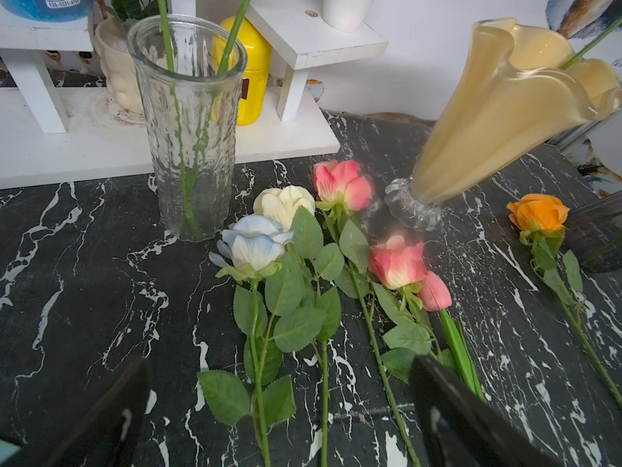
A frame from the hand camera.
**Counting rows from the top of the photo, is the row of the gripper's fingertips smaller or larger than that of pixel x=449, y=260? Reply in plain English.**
The row number is larger for the gripper's fingertips.

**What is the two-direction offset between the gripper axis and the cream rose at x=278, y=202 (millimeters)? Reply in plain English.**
Go 4 mm to the left and 46 mm down.

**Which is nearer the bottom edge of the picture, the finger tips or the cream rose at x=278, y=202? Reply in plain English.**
The finger tips are nearer the bottom of the picture than the cream rose at x=278, y=202.

